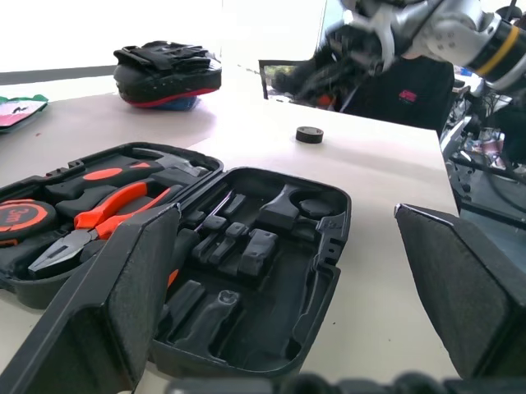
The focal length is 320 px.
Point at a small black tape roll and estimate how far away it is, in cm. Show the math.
Pixel: (310, 135)
Endpoints: (296, 133), (322, 136)
Span in the image = sqrt((322 - 296)^2 + (136 - 133)^2) = 26 px
Physical span: about 4.6 cm
Distance from the camera = focal length * physical span / span in the image = 320 * 4.6 / 26 = 56.6 cm
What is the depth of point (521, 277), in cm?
6.0
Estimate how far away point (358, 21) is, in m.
0.32
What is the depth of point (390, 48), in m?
0.32
